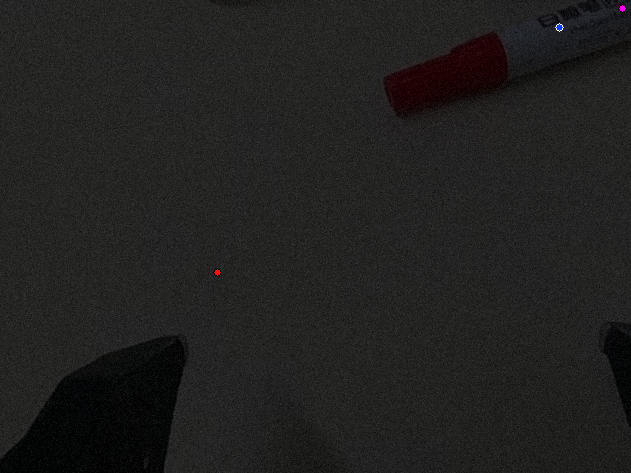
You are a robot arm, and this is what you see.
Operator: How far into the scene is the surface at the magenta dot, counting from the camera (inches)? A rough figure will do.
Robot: Seen from the camera, the surface at the magenta dot lies at a depth of 6 inches.
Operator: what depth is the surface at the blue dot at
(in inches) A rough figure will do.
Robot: The depth of the surface at the blue dot is 6 inches.
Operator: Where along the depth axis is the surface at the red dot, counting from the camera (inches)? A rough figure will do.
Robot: The surface at the red dot has a depth from the camera of 6 inches.
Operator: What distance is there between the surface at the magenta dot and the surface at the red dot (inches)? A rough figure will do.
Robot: From the surface at the magenta dot to the surface at the red dot it is 5 inches.
